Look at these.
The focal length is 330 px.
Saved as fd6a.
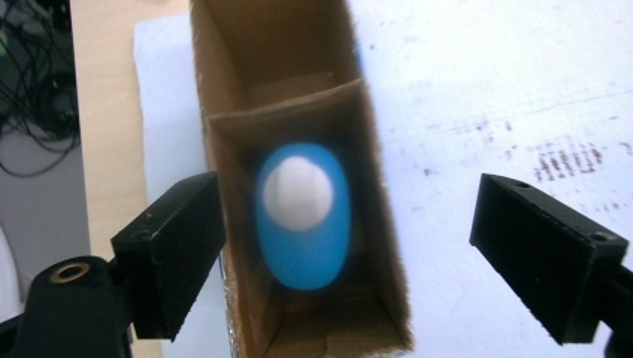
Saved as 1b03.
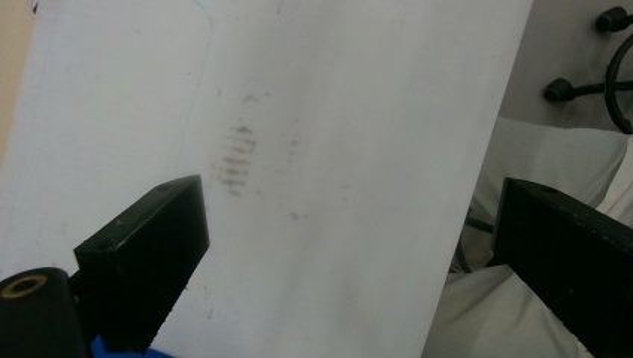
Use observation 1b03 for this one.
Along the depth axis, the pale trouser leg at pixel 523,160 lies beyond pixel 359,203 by 10.6 centimetres.
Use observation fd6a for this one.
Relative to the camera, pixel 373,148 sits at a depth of 18.5 centimetres.
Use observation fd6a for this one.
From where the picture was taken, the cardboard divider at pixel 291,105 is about 18.9 centimetres away.
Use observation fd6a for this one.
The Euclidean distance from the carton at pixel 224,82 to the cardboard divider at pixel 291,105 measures 9.3 centimetres.
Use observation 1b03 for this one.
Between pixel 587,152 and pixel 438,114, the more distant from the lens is pixel 587,152.
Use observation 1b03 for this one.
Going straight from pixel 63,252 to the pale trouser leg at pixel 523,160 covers 57.7 centimetres.
